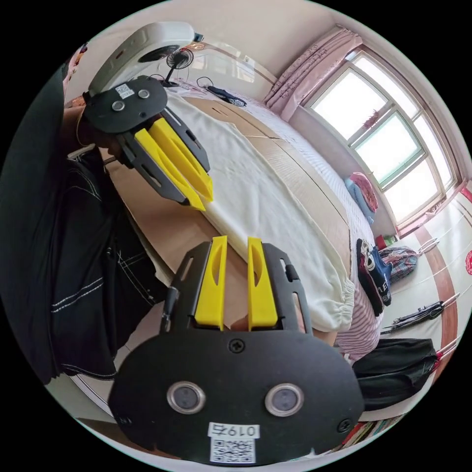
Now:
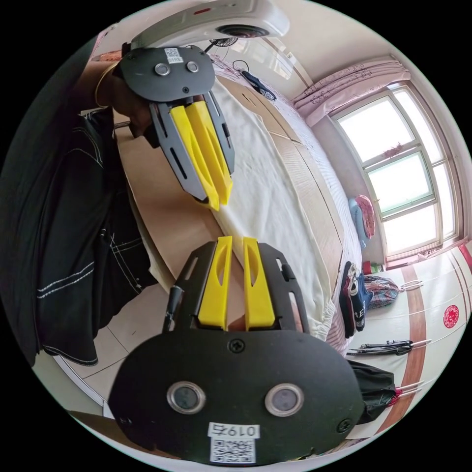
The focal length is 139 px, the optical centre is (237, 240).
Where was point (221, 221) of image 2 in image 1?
[213, 221]
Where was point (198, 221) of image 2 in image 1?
[193, 226]
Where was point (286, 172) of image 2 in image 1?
[269, 167]
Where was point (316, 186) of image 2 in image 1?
[305, 174]
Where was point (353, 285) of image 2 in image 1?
[369, 260]
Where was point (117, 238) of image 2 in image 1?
[123, 255]
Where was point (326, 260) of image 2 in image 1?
[333, 241]
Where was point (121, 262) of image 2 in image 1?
[131, 275]
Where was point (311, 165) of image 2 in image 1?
[295, 156]
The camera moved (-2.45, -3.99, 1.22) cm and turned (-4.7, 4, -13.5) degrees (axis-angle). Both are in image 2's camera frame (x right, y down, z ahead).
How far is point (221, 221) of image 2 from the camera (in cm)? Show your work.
Match in image 1: (213, 221)
Lens distortion: small
Without the rotation = (213, 221) rotated by (4.7, -4, 13.5) degrees = (209, 203)
Disparity in y = 203 - 221 = -18 px
Pixels from centre = 203 - 240 = -37 px
Depth = (focal length * move down - pixels from centre * move ahead) / disparity = (139 * (-3.99) - (-37) * 1.22) / (-18) = (-554.61 - (-45.14)) / (-18) = -509.47 / (-18) = 28.3 cm
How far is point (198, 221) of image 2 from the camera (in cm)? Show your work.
Match in image 1: (193, 226)
Lens distortion: small
Without the rotation = (193, 226) rotated by (4.7, -4, 13.5) degrees = (187, 202)
Disparity in y = 202 - 221 = -19 px
Pixels from centre = 202 - 240 = -38 px
Depth = (focal length * move down - pixels from centre * move ahead) / disparity = (139 * (-3.99) - (-38) * 1.22) / (-19) = (-554.61 - (-46.36)) / (-19) = -508.25 / (-19) = 26.8 cm
